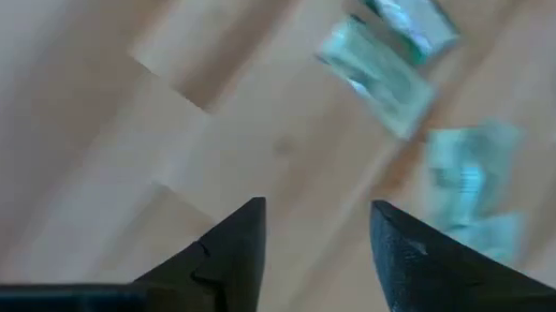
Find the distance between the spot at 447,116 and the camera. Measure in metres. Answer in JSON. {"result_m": 0.189}
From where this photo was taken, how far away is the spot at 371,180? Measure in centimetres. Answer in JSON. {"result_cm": 18.4}
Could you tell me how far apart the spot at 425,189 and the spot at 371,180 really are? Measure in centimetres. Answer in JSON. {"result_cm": 3.2}
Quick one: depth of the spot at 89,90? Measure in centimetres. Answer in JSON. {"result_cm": 16.1}
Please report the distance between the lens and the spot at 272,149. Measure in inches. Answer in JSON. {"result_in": 6.9}
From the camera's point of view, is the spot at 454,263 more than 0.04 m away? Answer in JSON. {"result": true}
